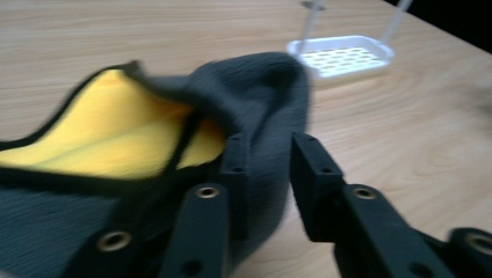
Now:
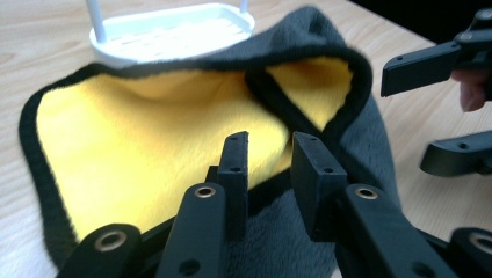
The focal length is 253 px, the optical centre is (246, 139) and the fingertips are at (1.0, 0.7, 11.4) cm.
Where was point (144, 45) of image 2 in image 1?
[314, 60]
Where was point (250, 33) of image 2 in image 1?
[386, 60]
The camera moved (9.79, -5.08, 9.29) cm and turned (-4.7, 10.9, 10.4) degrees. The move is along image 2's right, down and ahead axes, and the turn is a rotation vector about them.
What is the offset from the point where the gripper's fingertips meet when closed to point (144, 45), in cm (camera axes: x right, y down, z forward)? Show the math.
In image 1: (314, 60)
Lens distortion: small
With the camera's turn undone = (314, 60) rotated by (4.7, -10.9, -10.4) degrees = (249, 32)
Parallax in x = 249 − 144 = 105 px
Pixels from centre = 249 − 246 = 3 px
Depth = (focal length × move right − pixels from centre × move ahead) / parallax = (253 × 9.79 − 3 × 9.29) / 105 = (2476.87 − 27.87) / 105 = 2449 / 105 = 23.3 cm
Right of the camera = (x − centre x) × depth / focal length = (144 − 246) × 23.3 / 253 = -9.4 cm
Down from the camera = (y − centre y) × depth / focal length = (45 − 139) × 23.3 / 253 = -8.7 cm
From the fingertips = (right, down, depth) − fingertips = (-9.4, -8.7, 23.3) − (1.0, 0.7, 11.4) = (-10.4, -9.4, 11.9) cm
Between the fingers? no
